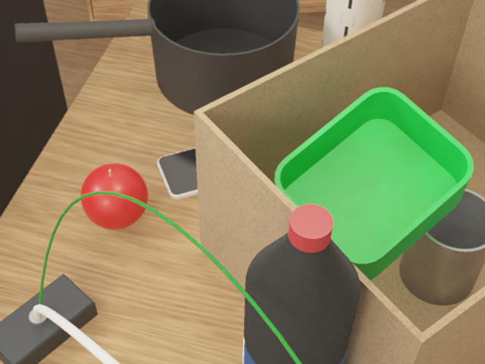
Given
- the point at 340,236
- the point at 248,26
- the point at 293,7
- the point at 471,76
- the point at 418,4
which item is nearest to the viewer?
the point at 340,236

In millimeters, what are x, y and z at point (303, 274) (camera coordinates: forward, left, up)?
(527, -43, -64)

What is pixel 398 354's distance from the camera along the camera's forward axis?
23.44 inches

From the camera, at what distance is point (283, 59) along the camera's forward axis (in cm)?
98.2

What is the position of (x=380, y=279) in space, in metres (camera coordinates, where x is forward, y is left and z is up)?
(0.849, -0.156, -0.110)

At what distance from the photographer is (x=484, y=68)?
0.926 meters

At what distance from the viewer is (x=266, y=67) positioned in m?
0.963

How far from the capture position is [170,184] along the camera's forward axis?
92.8 centimetres

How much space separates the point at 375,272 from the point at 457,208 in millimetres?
152

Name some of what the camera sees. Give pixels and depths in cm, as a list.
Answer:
- mug [445,265]: 77.1 cm
- bin [378,177]: 79.1 cm

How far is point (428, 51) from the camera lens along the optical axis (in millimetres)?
903

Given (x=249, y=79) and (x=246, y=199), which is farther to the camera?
(x=249, y=79)

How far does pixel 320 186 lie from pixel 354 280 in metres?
0.241

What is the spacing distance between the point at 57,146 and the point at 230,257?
310 mm

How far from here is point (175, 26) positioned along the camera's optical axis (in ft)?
3.579

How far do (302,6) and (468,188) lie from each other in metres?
1.736

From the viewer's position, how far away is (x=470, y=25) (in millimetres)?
913

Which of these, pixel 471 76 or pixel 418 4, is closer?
pixel 418 4
